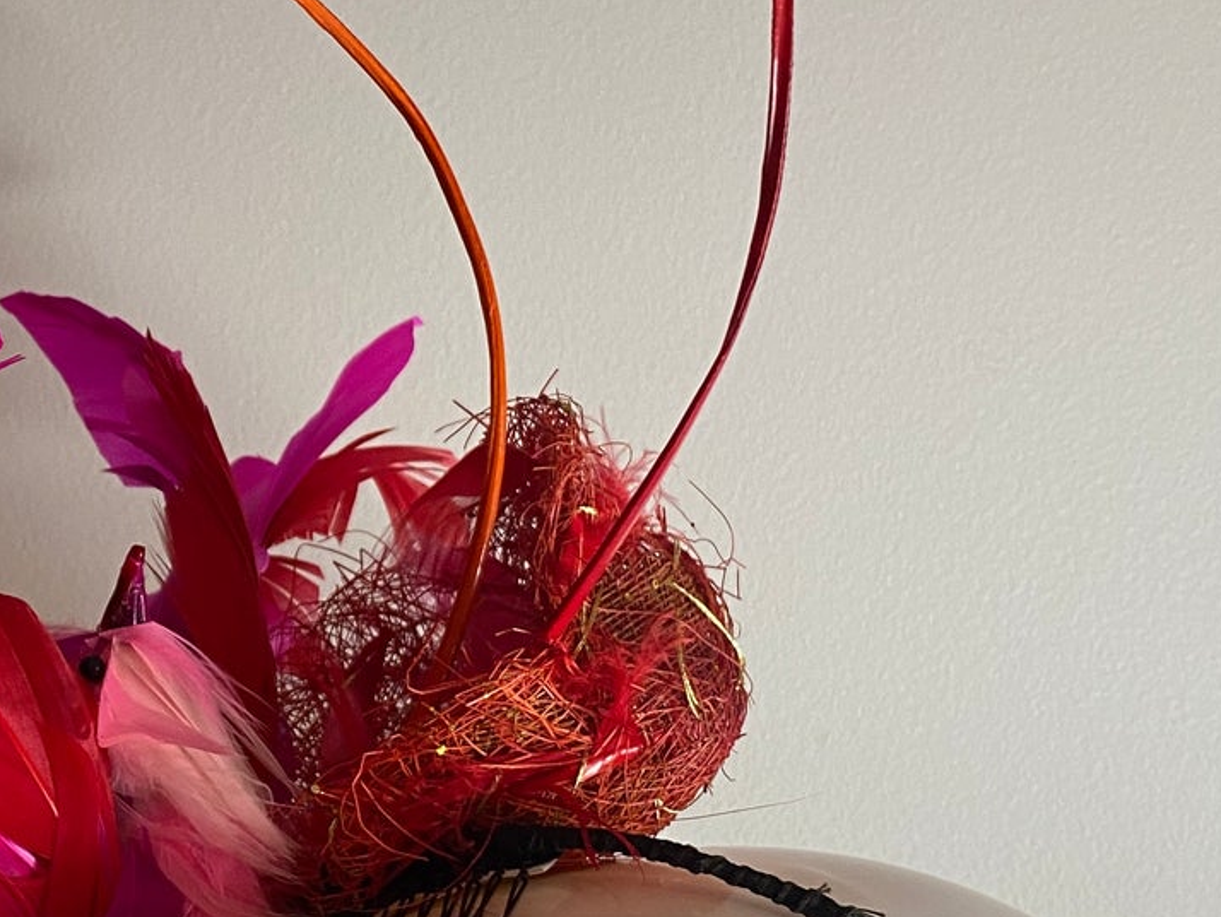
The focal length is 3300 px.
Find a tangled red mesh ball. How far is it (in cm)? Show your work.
Position in the image: (510, 674)
Edges: (300, 820), (688, 543)
Apparent span = √((688 - 300)² + (820 - 543)²) = 477 px
Physical span ≈ 7.3 cm
Depth = focal length · physical span / apparent span = 3300 · 7.3 / 477 = 50.5 cm
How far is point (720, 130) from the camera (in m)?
0.660
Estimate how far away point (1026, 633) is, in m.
0.658
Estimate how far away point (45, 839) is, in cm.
49.4
